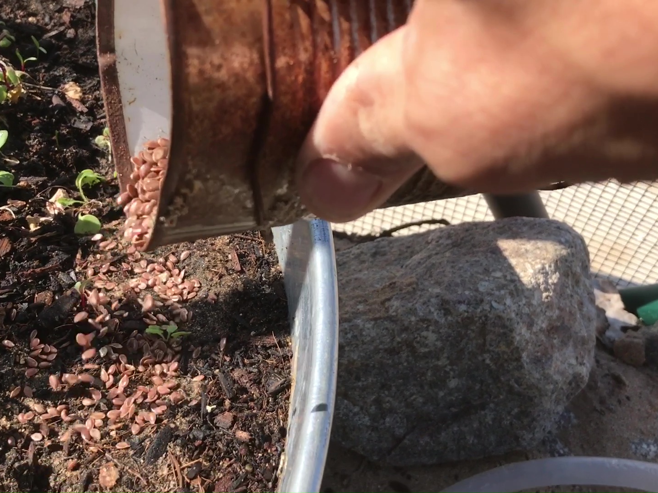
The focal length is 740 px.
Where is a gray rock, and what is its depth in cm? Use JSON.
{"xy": [462, 338], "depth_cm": 29.0}
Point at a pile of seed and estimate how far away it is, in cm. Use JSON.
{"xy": [113, 357], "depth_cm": 25.4}
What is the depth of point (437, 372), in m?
0.294
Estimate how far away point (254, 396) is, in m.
0.249
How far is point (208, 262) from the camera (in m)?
0.283
